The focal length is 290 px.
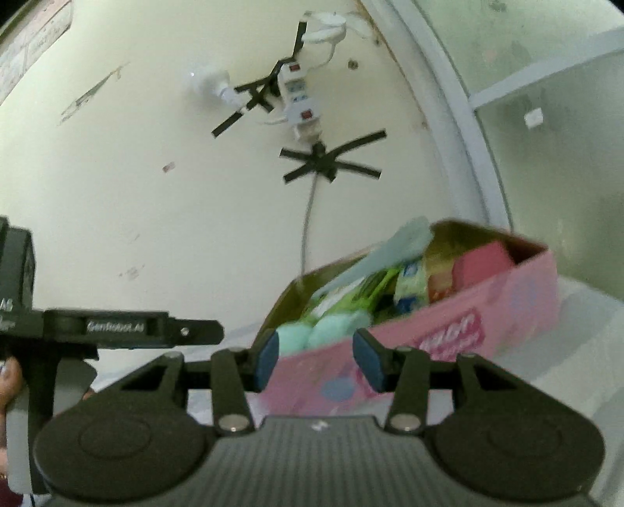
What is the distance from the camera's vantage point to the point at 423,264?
0.319m

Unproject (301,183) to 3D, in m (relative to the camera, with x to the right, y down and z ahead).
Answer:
(-0.031, -0.179, 0.581)

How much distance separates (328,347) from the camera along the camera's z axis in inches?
8.99

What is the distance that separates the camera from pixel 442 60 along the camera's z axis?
0.425 metres

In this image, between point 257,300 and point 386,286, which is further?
point 257,300

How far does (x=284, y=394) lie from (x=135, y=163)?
599 millimetres

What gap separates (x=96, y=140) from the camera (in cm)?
51.2

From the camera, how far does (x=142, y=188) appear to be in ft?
1.793

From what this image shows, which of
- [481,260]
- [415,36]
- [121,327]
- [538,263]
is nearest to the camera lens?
[121,327]

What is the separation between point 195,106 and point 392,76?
0.455 meters

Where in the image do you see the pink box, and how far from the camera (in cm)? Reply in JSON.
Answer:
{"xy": [449, 332], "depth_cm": 21.4}

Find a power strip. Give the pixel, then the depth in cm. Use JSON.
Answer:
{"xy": [298, 101], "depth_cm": 50.6}

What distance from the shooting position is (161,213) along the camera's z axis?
56.1cm

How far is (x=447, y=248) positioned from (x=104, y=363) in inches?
34.42

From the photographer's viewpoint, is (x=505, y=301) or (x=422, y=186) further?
(x=422, y=186)

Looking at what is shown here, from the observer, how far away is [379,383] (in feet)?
0.304

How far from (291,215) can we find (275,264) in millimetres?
107

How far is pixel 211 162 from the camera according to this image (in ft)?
1.819

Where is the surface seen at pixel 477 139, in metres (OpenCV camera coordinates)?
(0.312, -0.256, 0.461)

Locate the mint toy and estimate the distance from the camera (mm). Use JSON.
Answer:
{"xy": [319, 335], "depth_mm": 258}
